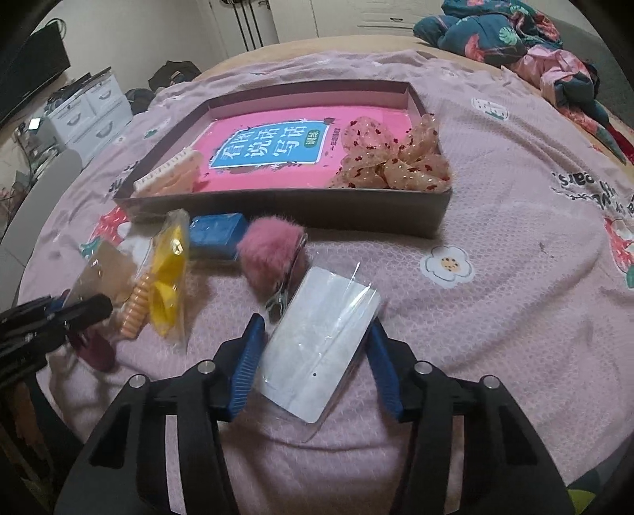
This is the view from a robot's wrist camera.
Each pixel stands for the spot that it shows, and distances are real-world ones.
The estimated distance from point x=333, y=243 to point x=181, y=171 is 162 mm.
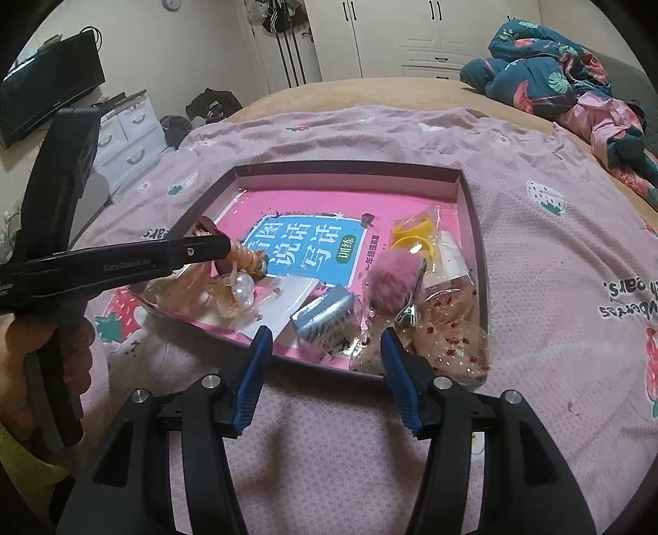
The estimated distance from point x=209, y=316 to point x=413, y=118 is 510 mm.
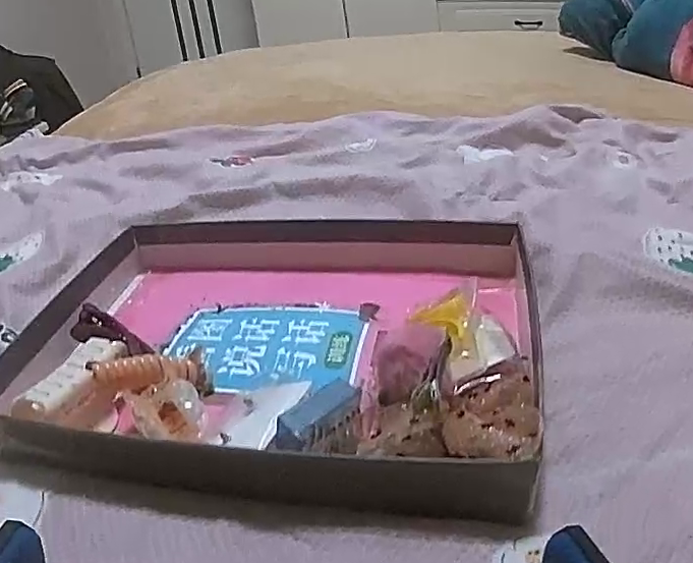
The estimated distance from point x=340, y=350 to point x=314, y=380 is 29 mm.
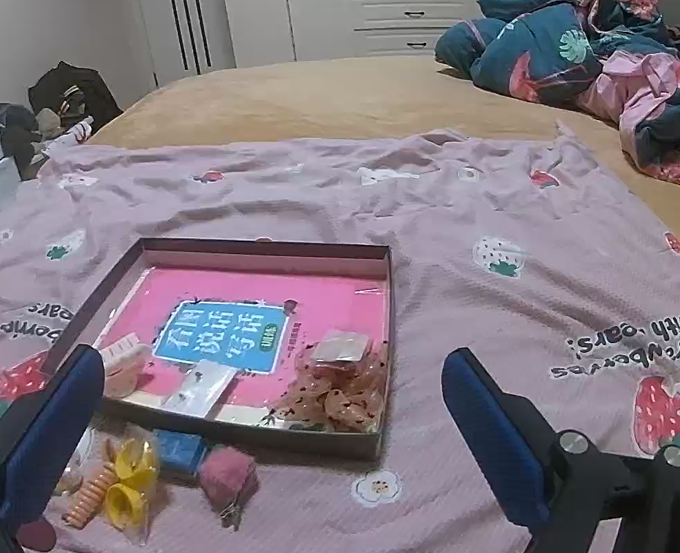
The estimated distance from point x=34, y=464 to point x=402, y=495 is 257 mm.
